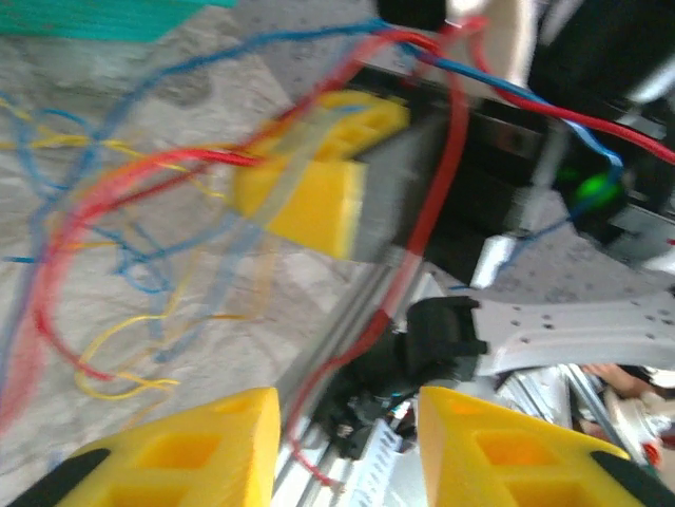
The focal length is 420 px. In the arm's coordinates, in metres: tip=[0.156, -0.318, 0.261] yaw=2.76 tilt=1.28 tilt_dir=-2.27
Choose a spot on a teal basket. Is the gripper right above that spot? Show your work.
Teal basket: at (103, 20)
Going straight down, the gripper lands: below the picture
Error right in the picture: about -0.117 m
Error up in the picture: about 0.366 m
Picture right, in the arm's axes = (cos(yaw), sin(yaw)) = (cos(2.76), sin(2.76)) = (-0.928, 0.372)
Picture up, in the arm's axes = (-sin(yaw), cos(yaw)) = (-0.372, -0.928)
Move = error right * picture right + error up * picture up = -0.117 * (-0.928, 0.372) + 0.366 * (-0.372, -0.928) = (-0.028, -0.383) m
Goal = tip + move = (0.156, -0.318) + (-0.028, -0.383) = (0.128, -0.701) m
Distance to move = sqrt((-0.028)^2 + (-0.383)^2) = 0.384 m
Lined up (within 0.02 m)? 0.384 >= 0.02, so no
